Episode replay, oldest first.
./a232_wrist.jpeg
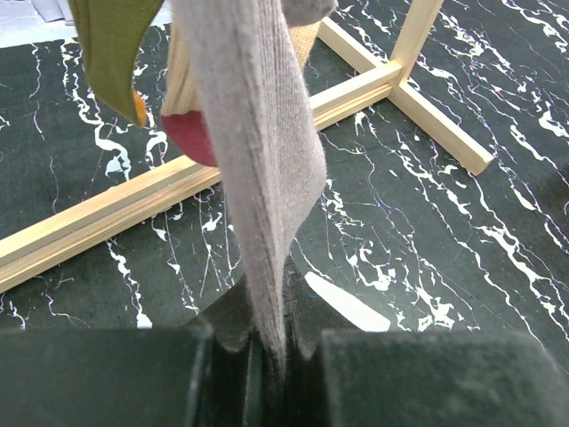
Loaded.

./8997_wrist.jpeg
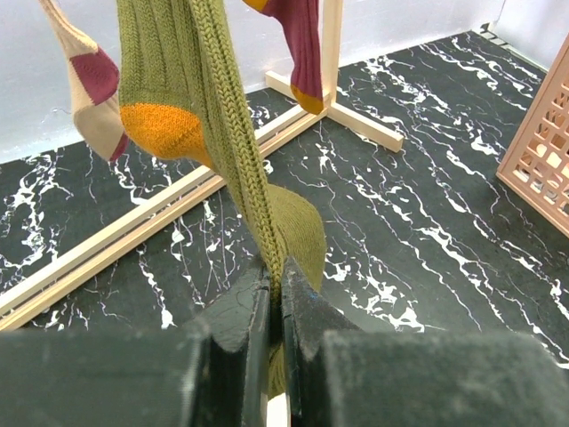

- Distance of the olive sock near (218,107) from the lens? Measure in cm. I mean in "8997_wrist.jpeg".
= 13.0
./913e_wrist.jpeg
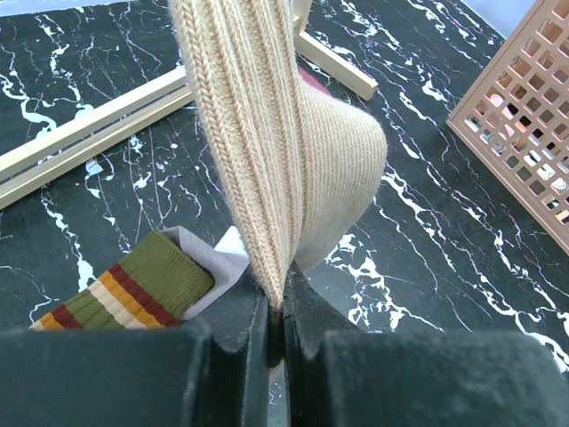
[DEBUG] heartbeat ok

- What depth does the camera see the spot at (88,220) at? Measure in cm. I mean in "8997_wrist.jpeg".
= 49.0
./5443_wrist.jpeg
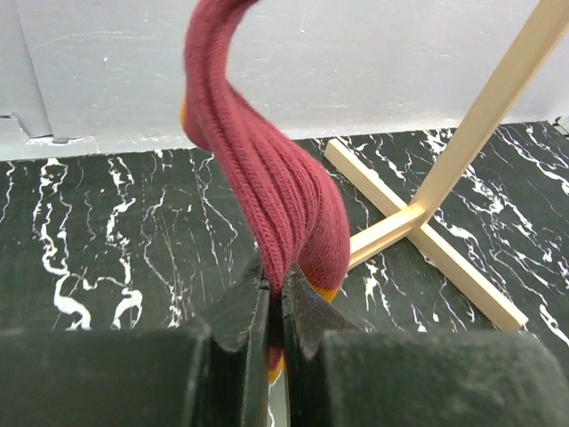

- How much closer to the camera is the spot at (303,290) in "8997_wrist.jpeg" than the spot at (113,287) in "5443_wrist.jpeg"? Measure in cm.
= 20.8
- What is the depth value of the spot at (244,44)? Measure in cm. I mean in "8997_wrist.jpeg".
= 62.3
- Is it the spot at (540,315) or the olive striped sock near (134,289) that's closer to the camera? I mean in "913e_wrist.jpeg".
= olive striped sock near (134,289)
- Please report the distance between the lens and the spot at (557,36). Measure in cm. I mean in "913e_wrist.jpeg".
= 37.0
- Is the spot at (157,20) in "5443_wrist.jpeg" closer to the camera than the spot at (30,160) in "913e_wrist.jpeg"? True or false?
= false
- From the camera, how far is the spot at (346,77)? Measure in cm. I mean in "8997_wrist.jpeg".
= 68.7
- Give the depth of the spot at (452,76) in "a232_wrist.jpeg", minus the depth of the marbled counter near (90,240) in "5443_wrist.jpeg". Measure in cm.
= 13.4
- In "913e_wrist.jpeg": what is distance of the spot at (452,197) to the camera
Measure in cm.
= 43.7
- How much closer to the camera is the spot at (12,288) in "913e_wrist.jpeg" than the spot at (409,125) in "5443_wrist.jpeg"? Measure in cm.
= 25.2
